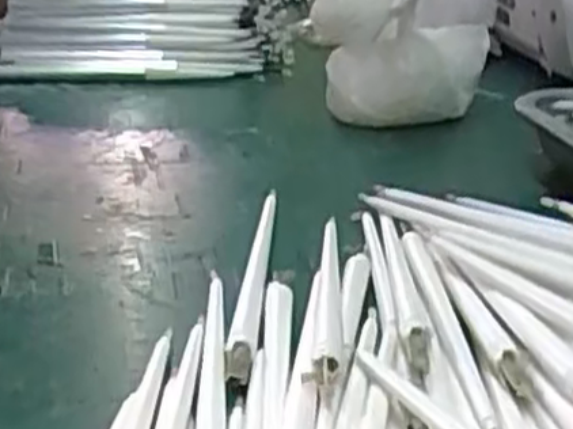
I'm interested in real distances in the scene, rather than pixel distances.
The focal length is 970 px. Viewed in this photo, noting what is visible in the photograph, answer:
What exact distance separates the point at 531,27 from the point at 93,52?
0.368 m

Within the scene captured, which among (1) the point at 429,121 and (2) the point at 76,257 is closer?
(2) the point at 76,257

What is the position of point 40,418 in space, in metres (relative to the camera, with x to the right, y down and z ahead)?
(-0.086, 0.071, 0.337)

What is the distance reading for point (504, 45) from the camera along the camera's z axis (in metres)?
0.882

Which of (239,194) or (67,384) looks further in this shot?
(239,194)

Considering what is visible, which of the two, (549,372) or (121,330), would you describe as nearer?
(549,372)

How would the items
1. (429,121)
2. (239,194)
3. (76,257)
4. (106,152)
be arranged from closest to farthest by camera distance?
(76,257), (239,194), (106,152), (429,121)

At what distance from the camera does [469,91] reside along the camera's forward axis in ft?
2.313

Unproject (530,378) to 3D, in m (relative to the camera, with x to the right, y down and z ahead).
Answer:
(0.084, 0.056, 0.327)

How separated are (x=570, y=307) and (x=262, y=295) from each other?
5.39 inches

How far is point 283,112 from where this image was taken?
753 millimetres

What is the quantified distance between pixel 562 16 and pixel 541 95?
0.626ft

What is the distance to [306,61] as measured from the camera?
867 mm

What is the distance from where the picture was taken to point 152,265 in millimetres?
470

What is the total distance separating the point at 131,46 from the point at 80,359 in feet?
1.621

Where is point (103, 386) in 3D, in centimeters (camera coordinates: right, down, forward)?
(-6.8, 6.4, 36.2)

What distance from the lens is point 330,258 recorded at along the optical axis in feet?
1.506

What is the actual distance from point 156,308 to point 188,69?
0.432 m

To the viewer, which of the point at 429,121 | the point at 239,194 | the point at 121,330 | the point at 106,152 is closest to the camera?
the point at 121,330

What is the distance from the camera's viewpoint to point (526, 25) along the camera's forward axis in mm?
848

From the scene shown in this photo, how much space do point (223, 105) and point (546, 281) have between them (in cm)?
46.2

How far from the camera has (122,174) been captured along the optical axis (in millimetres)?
594

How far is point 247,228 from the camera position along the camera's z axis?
19.83 inches
